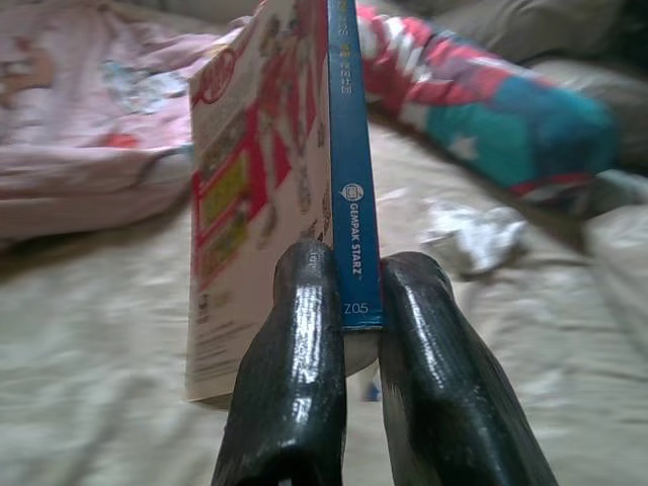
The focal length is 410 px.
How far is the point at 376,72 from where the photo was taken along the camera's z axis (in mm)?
889

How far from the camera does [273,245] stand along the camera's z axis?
157mm

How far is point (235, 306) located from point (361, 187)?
97mm

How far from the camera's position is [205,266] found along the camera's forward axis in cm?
20.8

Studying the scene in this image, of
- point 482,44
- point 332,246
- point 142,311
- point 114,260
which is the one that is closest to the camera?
point 332,246

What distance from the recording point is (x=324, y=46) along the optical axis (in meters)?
0.128

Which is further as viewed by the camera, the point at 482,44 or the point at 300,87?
the point at 482,44

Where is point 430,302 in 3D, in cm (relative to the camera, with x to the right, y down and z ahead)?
(1.8, 1.0, 7.2)

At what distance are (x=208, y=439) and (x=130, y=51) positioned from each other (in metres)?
0.893

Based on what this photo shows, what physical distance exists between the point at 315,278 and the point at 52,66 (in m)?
0.973

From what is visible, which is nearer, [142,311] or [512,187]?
[142,311]

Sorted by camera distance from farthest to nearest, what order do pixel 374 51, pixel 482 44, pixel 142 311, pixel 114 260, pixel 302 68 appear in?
pixel 482 44
pixel 374 51
pixel 114 260
pixel 142 311
pixel 302 68

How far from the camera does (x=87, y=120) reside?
68.5 cm

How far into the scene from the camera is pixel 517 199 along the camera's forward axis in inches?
30.88

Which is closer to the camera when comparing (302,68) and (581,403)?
(302,68)

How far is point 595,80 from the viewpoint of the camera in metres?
0.860

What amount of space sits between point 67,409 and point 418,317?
0.409 m

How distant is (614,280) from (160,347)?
0.652m

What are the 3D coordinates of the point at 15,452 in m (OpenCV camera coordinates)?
(-0.252, 0.169, 0.329)

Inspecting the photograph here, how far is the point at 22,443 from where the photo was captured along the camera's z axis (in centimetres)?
33.5

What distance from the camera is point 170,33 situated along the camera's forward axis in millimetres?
1019

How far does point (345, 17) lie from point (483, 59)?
0.778 meters

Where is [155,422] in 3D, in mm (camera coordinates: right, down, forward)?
(-158, 165, 373)
